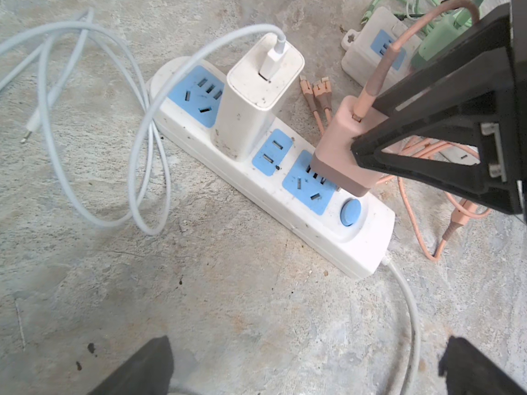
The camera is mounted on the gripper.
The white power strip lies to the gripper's right.
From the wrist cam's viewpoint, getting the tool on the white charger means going up.
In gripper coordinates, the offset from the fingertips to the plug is 2.0 cm right, 2.0 cm up and 10.3 cm forward.
